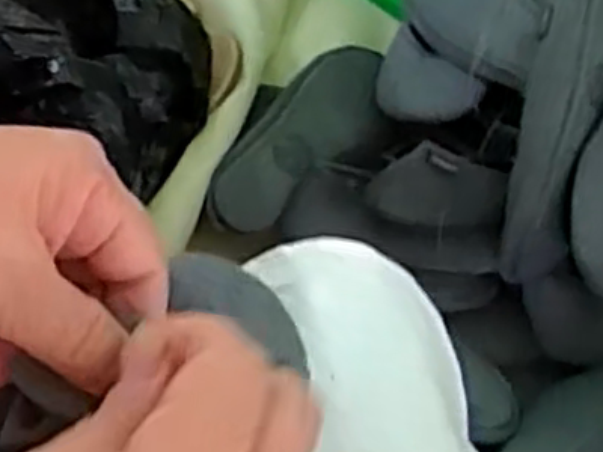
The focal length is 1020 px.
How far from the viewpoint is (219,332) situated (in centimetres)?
28.2

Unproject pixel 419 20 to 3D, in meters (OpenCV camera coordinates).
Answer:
(0.103, -0.180, 0.894)

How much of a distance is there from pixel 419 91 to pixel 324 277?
0.511 meters

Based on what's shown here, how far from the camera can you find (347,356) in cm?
38.0

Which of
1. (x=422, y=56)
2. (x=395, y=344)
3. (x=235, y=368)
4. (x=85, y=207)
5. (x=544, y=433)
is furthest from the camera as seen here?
(x=422, y=56)

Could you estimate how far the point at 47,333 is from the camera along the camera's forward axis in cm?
29.1

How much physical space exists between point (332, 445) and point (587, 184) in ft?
1.537

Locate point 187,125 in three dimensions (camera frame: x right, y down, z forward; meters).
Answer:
(-0.091, -0.080, 0.815)

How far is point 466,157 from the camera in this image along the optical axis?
0.828 meters

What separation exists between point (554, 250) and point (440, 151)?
0.117m

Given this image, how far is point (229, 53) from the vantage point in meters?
0.875

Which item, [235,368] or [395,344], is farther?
[395,344]

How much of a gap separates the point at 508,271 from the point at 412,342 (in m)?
0.416

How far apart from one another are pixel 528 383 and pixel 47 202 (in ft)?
1.908

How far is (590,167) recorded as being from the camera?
0.764 m

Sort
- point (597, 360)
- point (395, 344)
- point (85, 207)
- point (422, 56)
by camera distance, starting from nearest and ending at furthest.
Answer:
1. point (85, 207)
2. point (395, 344)
3. point (597, 360)
4. point (422, 56)

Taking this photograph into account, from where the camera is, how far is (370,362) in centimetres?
38.5

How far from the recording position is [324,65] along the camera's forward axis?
35.09 inches

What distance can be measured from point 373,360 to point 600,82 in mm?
451

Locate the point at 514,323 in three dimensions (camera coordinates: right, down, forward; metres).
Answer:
(0.173, 0.079, 0.834)

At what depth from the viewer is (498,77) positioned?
34.01 inches

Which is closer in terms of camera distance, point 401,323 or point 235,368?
point 235,368
